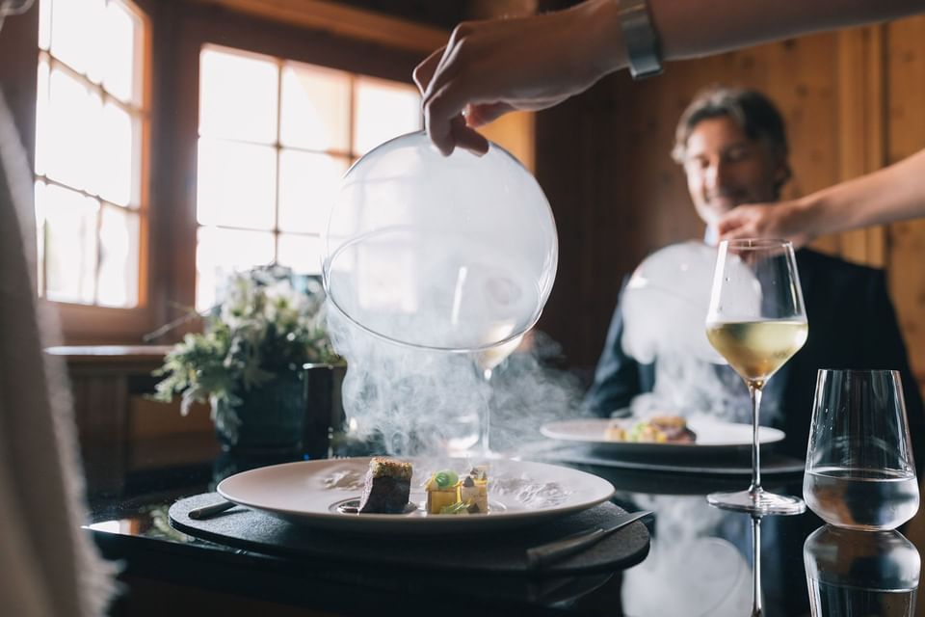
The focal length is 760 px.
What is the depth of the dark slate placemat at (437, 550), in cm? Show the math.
Opposite edges: (174, 529), (648, 541)
True size ≈ 38.9 cm
Size in pixels = √((648 - 174)² + (541 - 529)²) = 474 px
Depth = focal length × true size / size in pixels = 760 × 38.9 / 474 = 62.4 cm
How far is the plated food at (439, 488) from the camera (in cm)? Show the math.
Opposite edges: (364, 485), (487, 487)
True size ≈ 11.7 cm
Size in pixels = √((487 - 364)² + (487 - 485)²) = 123 px
Depth = focal length × true size / size in pixels = 760 × 11.7 / 123 = 72.3 cm
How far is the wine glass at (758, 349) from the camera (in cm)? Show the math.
Opposite edges: (756, 240), (756, 517)
True size ≈ 32.4 cm
Size in pixels = 517 - 240 = 277 px
Depth = focal length × true size / size in pixels = 760 × 32.4 / 277 = 88.9 cm
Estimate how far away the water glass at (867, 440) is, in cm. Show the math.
Opposite edges: (862, 370), (863, 531)
True size ≈ 15.0 cm
Size in pixels = √((863 - 862)² + (531 - 370)²) = 161 px
Depth = focal length × true size / size in pixels = 760 × 15.0 / 161 = 70.8 cm
